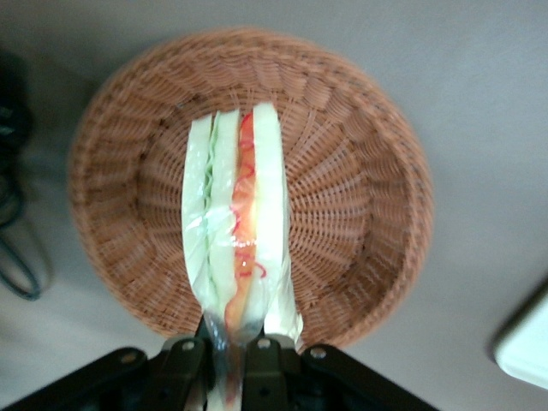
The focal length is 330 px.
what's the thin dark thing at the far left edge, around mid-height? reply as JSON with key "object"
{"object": "black cable"}

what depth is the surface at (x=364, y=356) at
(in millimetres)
387 millimetres.

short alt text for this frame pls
Gripper holding a wrapped sandwich over a basket

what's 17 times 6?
17 times 6 is 102.

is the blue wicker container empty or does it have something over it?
The wicker container is brown, not blue, and there's a wrapped item over it.

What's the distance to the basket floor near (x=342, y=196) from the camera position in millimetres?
291 millimetres.

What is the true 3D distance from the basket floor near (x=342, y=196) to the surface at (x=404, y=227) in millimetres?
58 millimetres.

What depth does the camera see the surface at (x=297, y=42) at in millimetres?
211 millimetres.

